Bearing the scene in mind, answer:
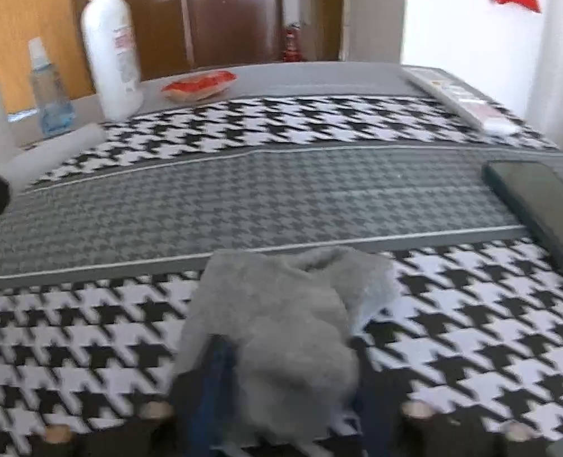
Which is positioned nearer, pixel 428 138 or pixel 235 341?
pixel 235 341

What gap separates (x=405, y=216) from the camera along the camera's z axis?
0.628 feet

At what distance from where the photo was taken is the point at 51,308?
5.81 inches

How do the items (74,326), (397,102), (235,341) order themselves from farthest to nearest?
1. (397,102)
2. (74,326)
3. (235,341)

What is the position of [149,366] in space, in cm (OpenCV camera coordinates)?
(-5.4, 5.5, 12.4)

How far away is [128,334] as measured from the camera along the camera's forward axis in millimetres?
137

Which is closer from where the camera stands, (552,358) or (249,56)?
(552,358)

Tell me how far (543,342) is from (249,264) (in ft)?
0.47

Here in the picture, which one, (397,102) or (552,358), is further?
(397,102)

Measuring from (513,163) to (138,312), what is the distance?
27.2 centimetres

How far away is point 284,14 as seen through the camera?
10.475ft

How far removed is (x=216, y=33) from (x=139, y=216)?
377.2 centimetres

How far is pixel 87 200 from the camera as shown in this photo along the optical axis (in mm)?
222

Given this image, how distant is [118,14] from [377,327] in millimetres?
368

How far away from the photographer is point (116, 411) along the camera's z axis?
0.11 meters

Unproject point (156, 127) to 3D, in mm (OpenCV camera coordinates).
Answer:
(-122, -100, 311)

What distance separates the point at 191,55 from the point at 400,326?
155.32 inches

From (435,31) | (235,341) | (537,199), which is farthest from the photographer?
(435,31)

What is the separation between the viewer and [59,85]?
333 mm

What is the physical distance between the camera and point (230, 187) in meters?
0.22

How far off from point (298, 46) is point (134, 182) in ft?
11.72

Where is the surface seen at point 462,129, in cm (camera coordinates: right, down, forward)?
(17.6, -10.1, 29.4)

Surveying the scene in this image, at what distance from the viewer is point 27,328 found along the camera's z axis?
137 mm
